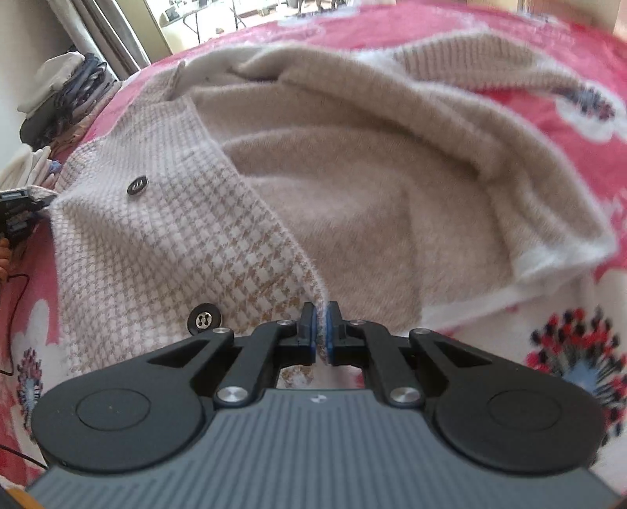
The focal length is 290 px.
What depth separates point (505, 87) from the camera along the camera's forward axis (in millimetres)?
274

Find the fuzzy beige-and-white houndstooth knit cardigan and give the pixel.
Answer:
(164, 250)

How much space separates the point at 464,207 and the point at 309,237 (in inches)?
4.70

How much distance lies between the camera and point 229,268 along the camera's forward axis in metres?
0.158

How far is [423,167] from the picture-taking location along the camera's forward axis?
0.722 feet

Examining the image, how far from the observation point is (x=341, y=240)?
0.189 meters

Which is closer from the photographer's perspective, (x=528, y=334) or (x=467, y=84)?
(x=528, y=334)

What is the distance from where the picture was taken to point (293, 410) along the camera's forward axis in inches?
2.16

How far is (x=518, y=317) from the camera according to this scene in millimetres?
145

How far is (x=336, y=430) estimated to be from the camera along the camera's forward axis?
1.92 inches

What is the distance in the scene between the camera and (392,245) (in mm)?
189

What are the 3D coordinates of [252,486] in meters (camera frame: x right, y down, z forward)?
(-0.011, 0.036, 0.036)

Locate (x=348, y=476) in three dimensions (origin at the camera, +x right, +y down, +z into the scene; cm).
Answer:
(0.5, 3.5, 3.9)

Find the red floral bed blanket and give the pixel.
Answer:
(549, 51)

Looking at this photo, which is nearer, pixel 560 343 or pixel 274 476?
pixel 274 476

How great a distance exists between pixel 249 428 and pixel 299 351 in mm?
48

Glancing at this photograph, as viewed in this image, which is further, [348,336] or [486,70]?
[486,70]

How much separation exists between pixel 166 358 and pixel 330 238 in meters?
0.133

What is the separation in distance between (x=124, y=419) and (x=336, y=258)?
15.4 cm
